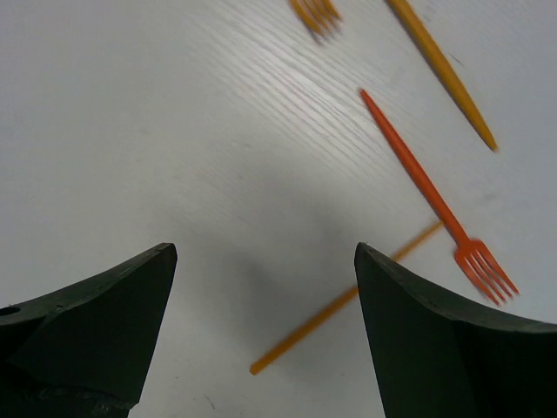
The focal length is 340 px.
<question>The long orange utensil handle at (399, 147) sits on which side of the fingers, left or right? Return JSON.</question>
<answer>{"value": "right"}</answer>
<question>Does the orange stick lie on the left-hand or right-hand side of the gripper? Return JSON.</question>
<answer>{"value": "right"}</answer>
<question>How far apart sideways are the gripper tips and the thin orange utensil at (474, 259), and in what direction in inches? Return JSON. Count right as positive.</question>
<answer>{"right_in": 5.8}</answer>
